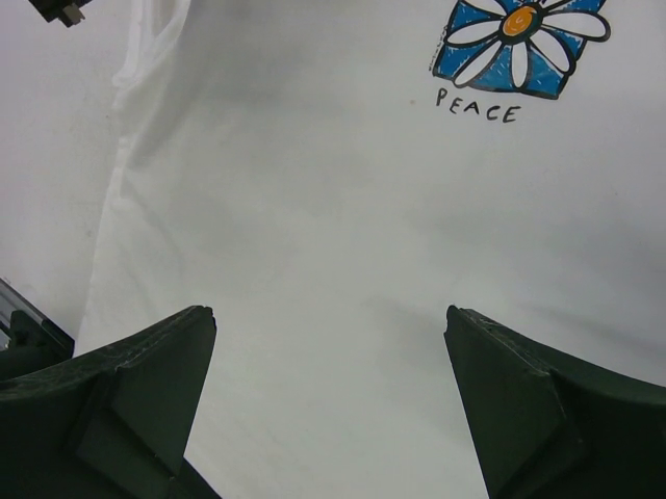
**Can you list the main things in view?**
white printed fabric, dark gripper jaws

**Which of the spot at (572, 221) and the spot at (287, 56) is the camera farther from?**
The spot at (287, 56)

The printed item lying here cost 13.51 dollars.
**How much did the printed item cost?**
It cost 13.51 dollars.

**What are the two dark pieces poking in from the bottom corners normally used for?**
gripping and picking things up

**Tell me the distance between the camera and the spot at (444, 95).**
About 23.9 centimetres

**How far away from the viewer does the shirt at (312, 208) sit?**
About 29.3 centimetres

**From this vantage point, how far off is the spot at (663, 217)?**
About 18.9 centimetres

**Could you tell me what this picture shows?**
A piece of white fabric printed with a white daisy on a blue background and the word PEACE lies spread out beneath two dark gripper jaws.

